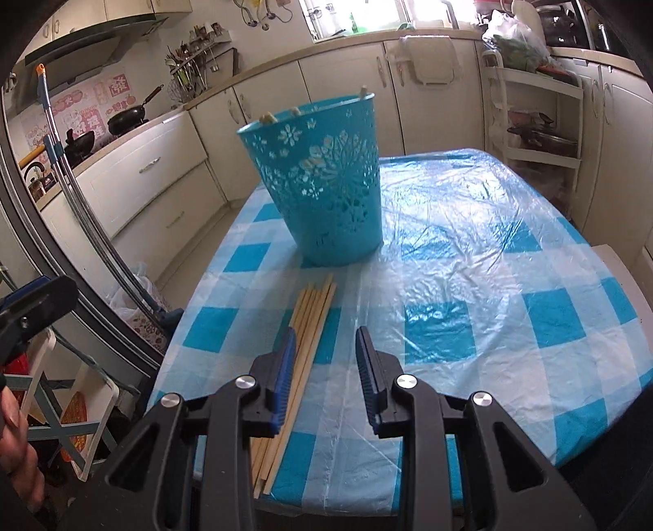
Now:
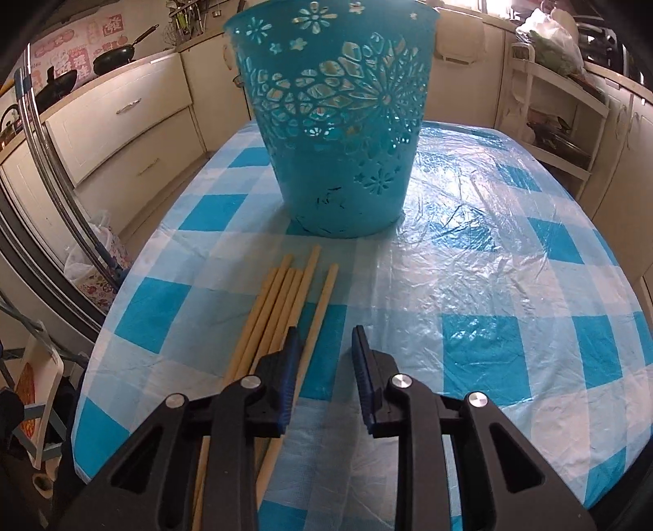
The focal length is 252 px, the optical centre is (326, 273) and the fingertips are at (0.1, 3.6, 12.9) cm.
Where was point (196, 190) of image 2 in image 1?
[232, 242]
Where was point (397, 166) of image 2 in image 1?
[364, 212]
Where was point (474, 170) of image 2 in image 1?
[444, 193]
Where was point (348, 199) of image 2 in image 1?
[335, 239]
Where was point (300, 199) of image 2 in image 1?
[306, 243]
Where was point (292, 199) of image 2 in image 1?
[302, 244]
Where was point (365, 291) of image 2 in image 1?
[353, 297]
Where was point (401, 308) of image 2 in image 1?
[376, 305]
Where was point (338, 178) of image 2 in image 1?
[326, 227]
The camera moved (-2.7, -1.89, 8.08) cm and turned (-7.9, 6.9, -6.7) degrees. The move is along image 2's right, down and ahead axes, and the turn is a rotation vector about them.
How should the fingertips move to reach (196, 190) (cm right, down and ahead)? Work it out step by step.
Same point in image 1: (232, 242)
Lens distortion: too large to triangulate
Estimated depth: about 24.7 cm
Right of the camera: about -14.7 cm
Down from the camera: about -9.4 cm
Offset = (right, down, depth) - fingertips = (-14.7, -9.4, 24.7) - (0.1, 3.6, 12.9) = (-14.8, -13.0, 11.8) cm
Would closing now pinch that exact spot? no
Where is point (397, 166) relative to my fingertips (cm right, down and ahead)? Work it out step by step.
Same point in image 1: (364, 212)
Lens distortion: small
Corrected for the turn = (364, 212) rotated by (7.9, -6.9, 6.7) degrees = (343, 178)
Parallax in x = 343 - 397 = -54 px
Pixels from centre = 343 - 326 = 17 px
Depth = (focal length * move right - pixels from centre * move ahead) / parallax = (252 * (-2.7) - 17 * 8.08) / (-54) = (-680.4 - 137.36) / (-54) = -817.76 / (-54) = 15.1 cm
Right of the camera: about 4.7 cm
Down from the camera: about -7.1 cm
Offset = (right, down, depth) - fingertips = (4.7, -7.1, 15.1) - (0.1, 3.6, 12.9) = (4.6, -10.7, 2.2) cm
Would closing now pinch that exact spot? no
